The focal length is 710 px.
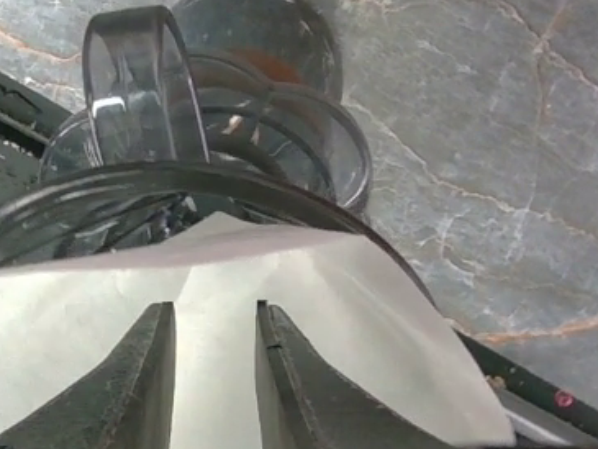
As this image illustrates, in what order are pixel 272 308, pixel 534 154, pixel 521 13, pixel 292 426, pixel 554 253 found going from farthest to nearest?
pixel 554 253 → pixel 534 154 → pixel 521 13 → pixel 272 308 → pixel 292 426

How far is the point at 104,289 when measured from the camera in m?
0.14

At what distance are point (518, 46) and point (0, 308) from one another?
25.6 centimetres

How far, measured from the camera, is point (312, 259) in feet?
0.46

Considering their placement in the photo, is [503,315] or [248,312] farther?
[503,315]

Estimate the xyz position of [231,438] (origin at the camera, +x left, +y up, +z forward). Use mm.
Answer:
(14, -45, 147)

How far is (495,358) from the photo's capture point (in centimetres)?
40.4

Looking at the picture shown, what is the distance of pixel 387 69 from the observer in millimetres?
319

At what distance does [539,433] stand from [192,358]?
333 millimetres

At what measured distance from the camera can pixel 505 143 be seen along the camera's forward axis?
338mm

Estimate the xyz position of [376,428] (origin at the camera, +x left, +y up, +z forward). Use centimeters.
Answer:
(-0.9, -2.4, 8.3)

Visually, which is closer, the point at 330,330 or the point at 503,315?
the point at 330,330

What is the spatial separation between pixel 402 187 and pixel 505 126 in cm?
5.3

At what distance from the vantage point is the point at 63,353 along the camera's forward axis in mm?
135

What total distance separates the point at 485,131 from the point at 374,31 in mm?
71

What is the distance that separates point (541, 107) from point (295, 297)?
0.23 m

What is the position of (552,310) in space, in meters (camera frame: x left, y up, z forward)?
(-0.132, -0.045, 0.386)

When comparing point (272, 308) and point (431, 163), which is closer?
point (272, 308)

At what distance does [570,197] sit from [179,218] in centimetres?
25.7

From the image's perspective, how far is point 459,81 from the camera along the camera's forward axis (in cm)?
32.2

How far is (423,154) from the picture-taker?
0.34 meters

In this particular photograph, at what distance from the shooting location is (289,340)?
0.12 metres

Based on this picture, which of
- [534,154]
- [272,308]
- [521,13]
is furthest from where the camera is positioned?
[534,154]
